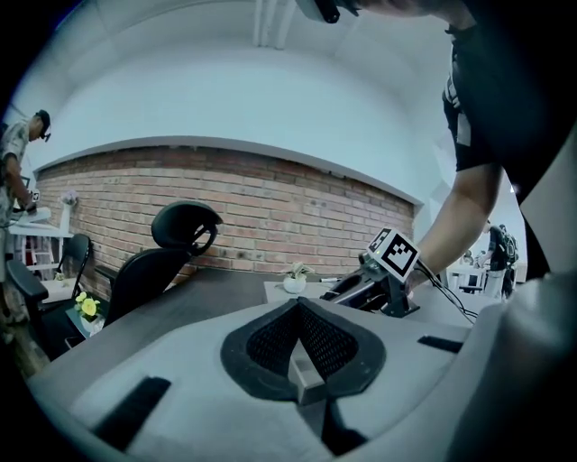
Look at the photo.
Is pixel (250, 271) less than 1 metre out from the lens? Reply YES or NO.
YES.
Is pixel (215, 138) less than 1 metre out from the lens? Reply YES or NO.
YES.
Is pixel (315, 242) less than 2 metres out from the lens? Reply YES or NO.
YES.
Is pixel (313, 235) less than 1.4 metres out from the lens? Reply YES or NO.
YES.
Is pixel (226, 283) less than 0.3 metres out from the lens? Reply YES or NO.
NO.
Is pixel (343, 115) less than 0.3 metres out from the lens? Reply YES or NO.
NO.
